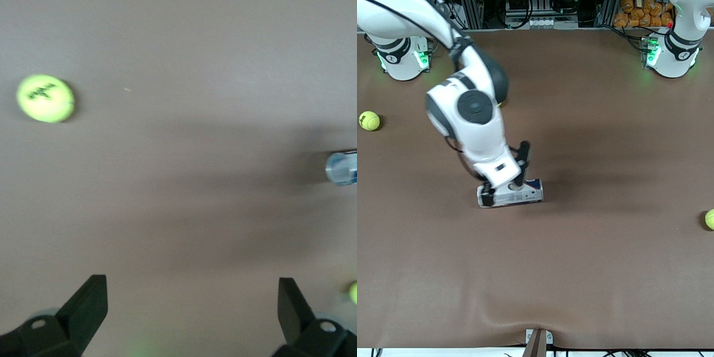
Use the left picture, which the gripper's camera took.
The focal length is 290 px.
Operator: What is the up/down distance the TCP must travel in the tool frame to align with the ball at (46,97)?
A. 16.2 cm up B. 16.2 cm down
Robot: A. 16.2 cm up
Operator: What's the lateral misalignment of the ball at (46,97) relative to the jaws?
A. 22.4 cm right B. 22.4 cm left
Robot: B. 22.4 cm left
Operator: If the hand keeps moving straight where it points, how far until the fingertips are level with the ball at (46,97)?
A. 45.3 cm B. 26.0 cm C. 14.9 cm
Robot: B. 26.0 cm
